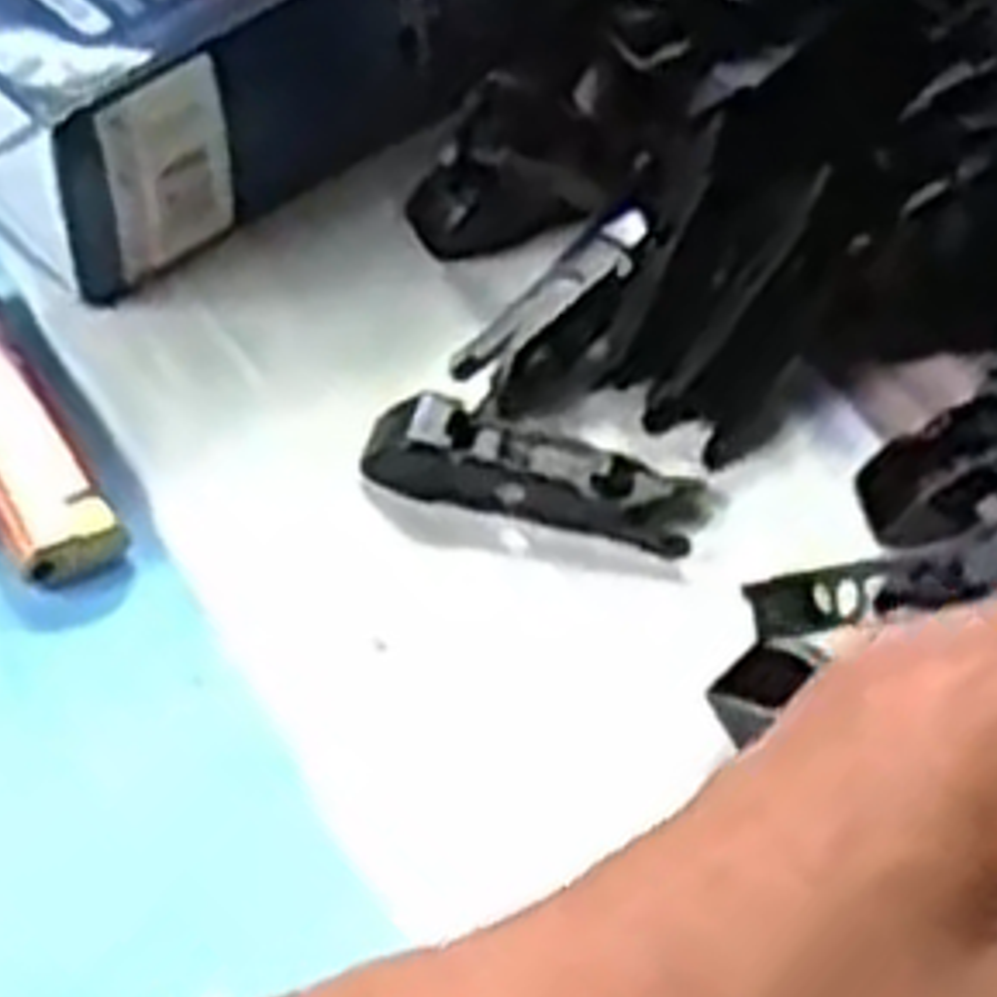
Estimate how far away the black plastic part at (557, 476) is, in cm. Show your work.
Endpoints: (372, 428), (699, 531)
Real span ≈ 6.8 cm
Apparent span = √((699 - 372)² + (531 - 428)²) = 343 px
Focal length ≈ 2280 px
Depth = focal length × real span / apparent span = 2280 × 6.8 / 343 = 45.2 cm
